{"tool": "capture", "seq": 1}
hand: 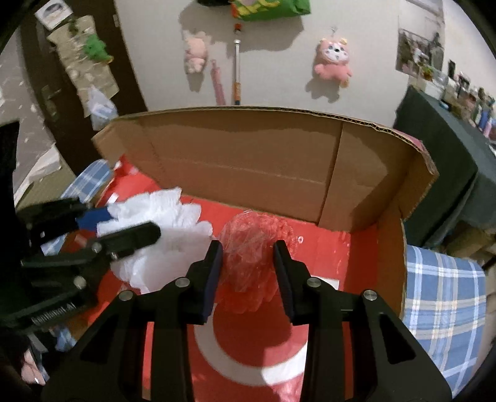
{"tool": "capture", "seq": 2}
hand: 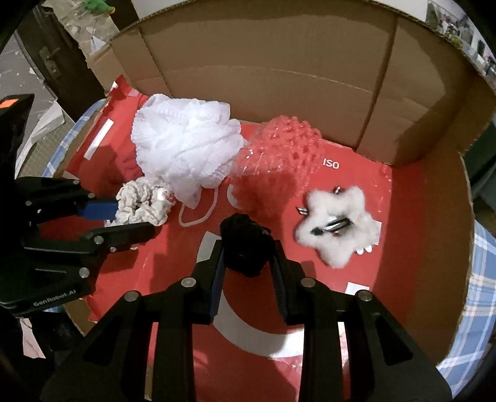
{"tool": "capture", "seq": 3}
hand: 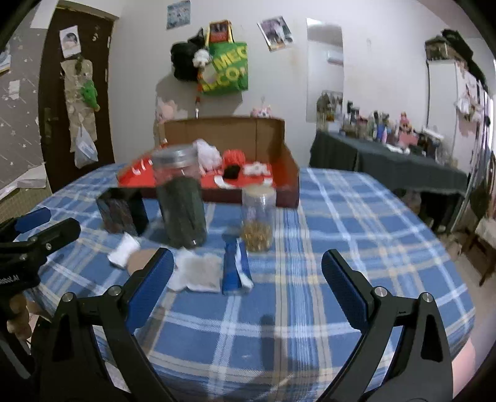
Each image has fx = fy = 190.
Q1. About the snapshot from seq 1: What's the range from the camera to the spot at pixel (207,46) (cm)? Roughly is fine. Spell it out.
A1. eighty-three centimetres

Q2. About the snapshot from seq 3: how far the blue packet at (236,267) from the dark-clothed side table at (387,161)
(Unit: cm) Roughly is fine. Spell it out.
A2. ninety-one centimetres

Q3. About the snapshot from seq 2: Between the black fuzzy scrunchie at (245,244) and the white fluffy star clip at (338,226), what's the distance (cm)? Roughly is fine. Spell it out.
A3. seven centimetres

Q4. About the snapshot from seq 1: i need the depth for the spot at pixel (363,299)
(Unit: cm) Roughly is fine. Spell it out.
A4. six centimetres

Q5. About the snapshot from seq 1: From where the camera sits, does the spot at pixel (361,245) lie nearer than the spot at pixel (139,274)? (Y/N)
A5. N

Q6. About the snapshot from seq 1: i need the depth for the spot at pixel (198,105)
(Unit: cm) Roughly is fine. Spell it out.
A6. one hundred twenty-two centimetres

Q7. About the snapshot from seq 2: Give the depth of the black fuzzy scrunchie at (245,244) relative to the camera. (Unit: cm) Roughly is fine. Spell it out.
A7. ten centimetres

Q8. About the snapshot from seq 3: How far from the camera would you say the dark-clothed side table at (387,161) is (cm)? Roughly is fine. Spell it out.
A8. seventy-three centimetres

